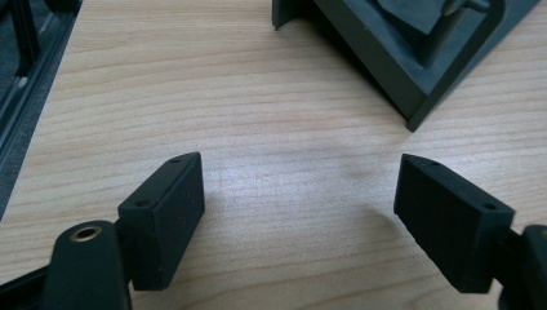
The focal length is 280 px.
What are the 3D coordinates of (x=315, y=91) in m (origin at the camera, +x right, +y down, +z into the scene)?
(0.021, -0.032, 0.140)

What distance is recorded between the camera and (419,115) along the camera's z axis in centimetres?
12.3

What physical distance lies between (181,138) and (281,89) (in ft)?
0.176

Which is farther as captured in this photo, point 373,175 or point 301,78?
point 301,78

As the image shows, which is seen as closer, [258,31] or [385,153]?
[385,153]

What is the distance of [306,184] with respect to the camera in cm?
11.6

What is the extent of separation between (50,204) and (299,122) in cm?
10.6

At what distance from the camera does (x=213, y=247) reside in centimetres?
10.2

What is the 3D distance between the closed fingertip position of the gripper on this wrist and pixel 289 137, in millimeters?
20

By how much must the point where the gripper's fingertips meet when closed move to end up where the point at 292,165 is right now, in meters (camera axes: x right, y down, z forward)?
(-0.002, -0.003, 0.006)

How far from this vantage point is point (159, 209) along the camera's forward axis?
6.3 centimetres

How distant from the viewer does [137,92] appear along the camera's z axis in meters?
0.134

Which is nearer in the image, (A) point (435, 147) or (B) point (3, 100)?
(A) point (435, 147)

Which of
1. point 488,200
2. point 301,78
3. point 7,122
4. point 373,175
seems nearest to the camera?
point 488,200

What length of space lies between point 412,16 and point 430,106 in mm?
41

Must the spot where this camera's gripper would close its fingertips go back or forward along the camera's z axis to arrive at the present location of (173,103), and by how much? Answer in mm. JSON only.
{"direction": "forward", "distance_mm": 18}

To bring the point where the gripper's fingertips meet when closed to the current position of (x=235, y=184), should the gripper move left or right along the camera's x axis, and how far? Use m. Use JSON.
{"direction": "left", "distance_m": 0.025}

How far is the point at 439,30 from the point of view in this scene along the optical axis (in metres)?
0.110

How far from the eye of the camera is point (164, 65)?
0.143m

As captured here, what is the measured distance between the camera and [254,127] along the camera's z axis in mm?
128

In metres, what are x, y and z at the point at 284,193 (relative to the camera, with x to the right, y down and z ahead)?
(0.004, 0.015, 0.113)

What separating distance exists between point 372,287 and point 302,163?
0.175 ft

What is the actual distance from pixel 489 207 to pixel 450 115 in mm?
88

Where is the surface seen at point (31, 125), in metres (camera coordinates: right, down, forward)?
(-0.747, -0.091, 0.856)

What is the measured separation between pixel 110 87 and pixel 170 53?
0.035 meters

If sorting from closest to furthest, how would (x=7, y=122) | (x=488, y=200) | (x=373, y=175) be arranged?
(x=488, y=200) < (x=373, y=175) < (x=7, y=122)

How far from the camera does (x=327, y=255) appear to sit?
0.337 ft
